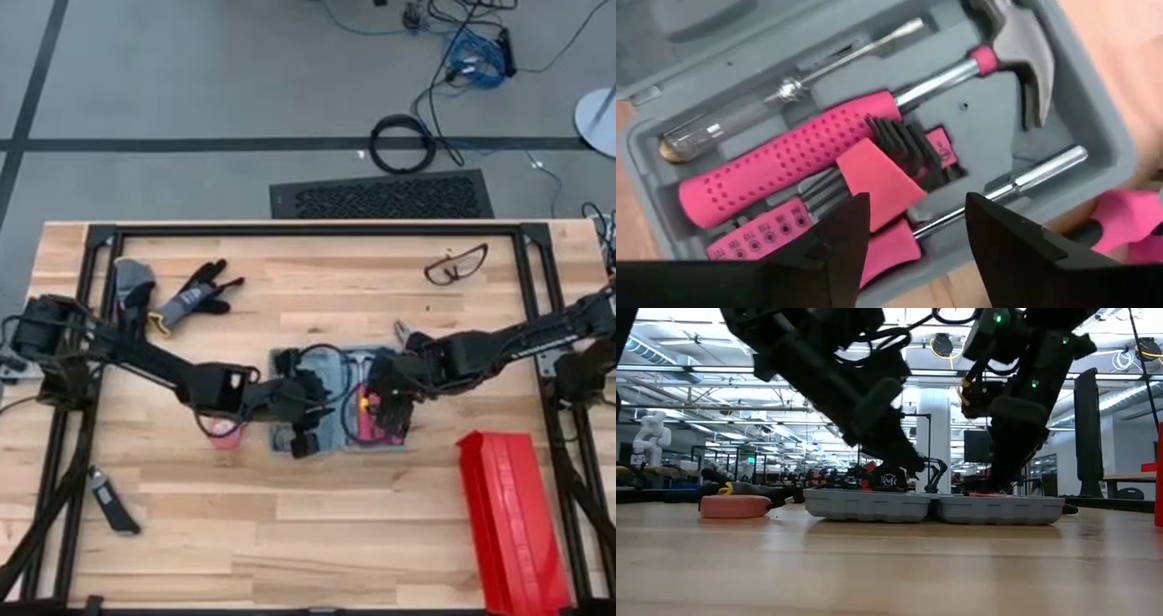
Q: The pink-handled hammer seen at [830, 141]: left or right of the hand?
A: left
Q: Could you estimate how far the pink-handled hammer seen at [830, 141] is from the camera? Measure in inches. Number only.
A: 5.0
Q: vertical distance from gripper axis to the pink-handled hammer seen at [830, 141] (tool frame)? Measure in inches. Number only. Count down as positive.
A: -0.7
